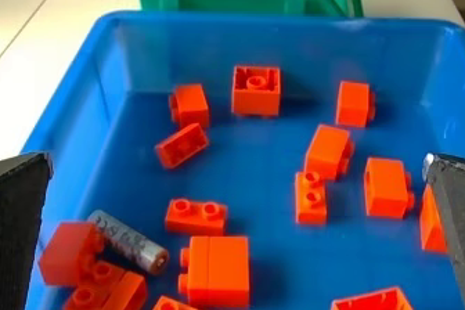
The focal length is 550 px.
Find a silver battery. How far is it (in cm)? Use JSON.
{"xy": [148, 255], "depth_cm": 24.8}
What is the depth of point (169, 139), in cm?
31.0
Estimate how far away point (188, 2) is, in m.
0.36
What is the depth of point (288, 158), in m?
0.32
